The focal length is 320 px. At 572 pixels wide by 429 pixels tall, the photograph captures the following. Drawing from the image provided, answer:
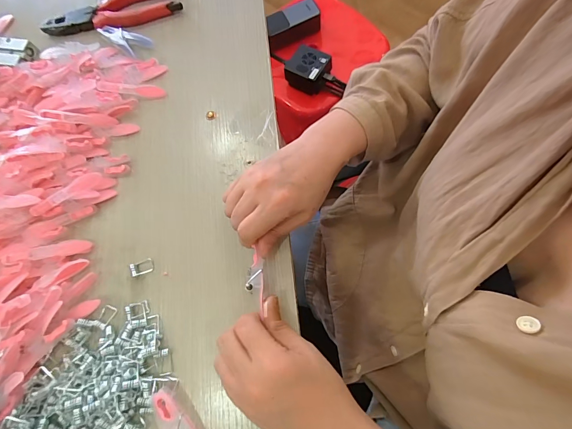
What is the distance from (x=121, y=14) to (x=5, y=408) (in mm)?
446

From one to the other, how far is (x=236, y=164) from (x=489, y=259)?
0.814 feet

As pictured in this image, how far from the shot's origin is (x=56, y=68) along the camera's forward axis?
1.323ft

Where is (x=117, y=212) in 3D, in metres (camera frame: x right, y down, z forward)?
(-0.183, -0.002, 0.353)

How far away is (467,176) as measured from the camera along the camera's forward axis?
0.761ft

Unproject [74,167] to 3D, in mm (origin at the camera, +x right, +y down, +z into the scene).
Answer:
(-238, -52, 366)

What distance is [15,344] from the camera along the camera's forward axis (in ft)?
0.986

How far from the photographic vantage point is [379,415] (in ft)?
1.296

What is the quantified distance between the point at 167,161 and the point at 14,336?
21.9 centimetres

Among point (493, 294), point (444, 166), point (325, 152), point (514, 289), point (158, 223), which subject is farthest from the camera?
point (158, 223)

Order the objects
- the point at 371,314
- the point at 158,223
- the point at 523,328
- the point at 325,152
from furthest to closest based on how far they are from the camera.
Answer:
the point at 371,314, the point at 158,223, the point at 325,152, the point at 523,328

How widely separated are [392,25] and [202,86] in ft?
4.131

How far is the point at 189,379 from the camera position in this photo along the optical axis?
29.8 cm

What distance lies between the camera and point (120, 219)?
351 mm

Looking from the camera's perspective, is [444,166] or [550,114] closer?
[550,114]

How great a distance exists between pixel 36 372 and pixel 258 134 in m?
0.314

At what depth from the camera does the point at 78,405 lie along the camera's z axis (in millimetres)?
282

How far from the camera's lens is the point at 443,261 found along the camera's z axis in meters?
0.232

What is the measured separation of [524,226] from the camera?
7.57 inches

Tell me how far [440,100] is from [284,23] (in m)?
0.486

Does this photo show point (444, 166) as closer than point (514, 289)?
No

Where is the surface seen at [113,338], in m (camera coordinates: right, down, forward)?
(-0.165, 0.119, 0.310)

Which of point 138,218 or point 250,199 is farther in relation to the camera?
point 138,218
